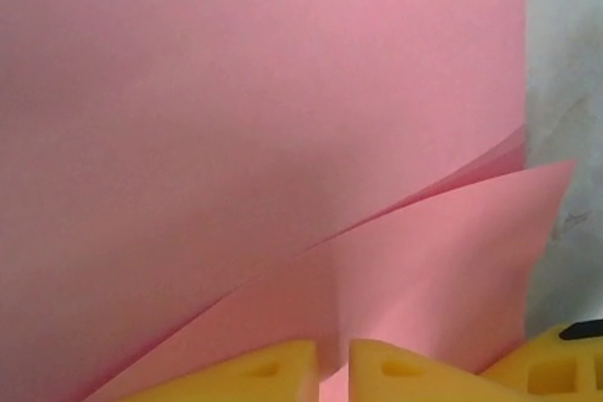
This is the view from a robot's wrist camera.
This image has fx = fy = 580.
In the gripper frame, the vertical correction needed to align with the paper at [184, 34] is 6 centimeters up.
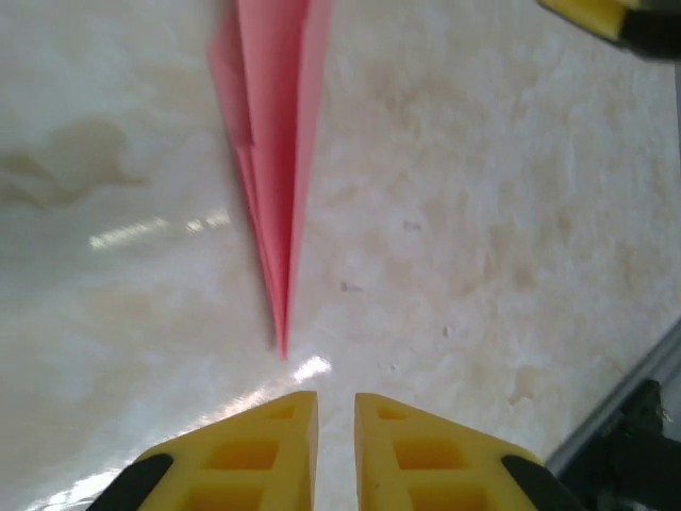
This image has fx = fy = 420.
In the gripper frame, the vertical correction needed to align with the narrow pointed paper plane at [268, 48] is 7 centimeters up.
